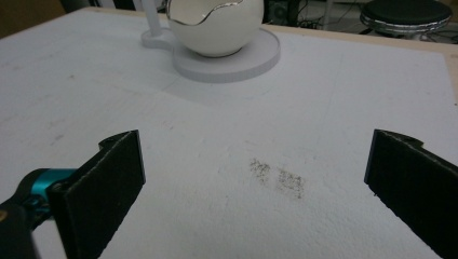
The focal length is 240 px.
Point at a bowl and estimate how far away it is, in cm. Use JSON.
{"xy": [215, 25], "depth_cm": 28.0}
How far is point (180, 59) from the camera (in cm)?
34.3
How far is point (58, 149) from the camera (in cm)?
24.8
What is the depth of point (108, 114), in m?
0.284
